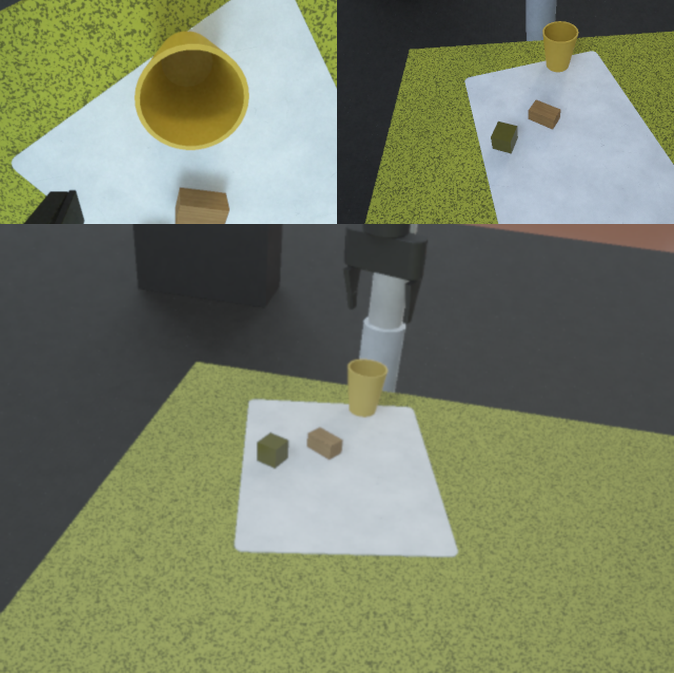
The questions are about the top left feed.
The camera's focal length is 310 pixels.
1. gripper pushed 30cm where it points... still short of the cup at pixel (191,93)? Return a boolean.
False
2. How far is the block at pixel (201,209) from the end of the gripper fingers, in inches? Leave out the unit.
8.0
